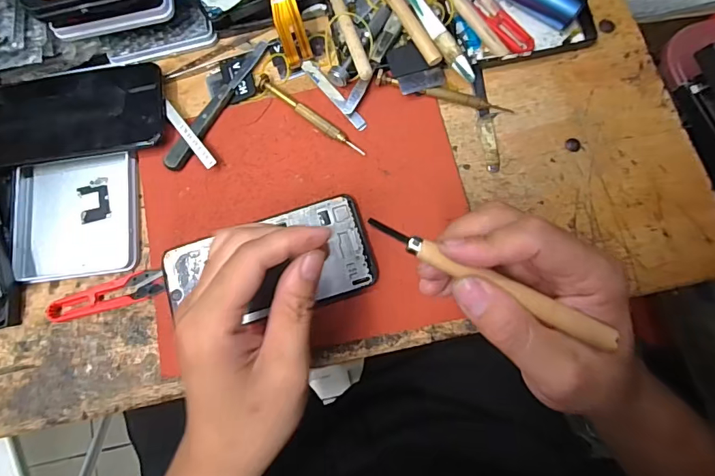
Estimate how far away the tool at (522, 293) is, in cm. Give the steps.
Edges: (372, 227), (618, 344)
Real size across the line of sight ≈ 13.6 cm
Size in the image = √((618 − 372)² + (344 − 227)²) = 272 px
Focal length ≈ 450 px
Depth = focal length × real size ÷ size in the image = 450 × 13.6 ÷ 272 = 22.5 cm
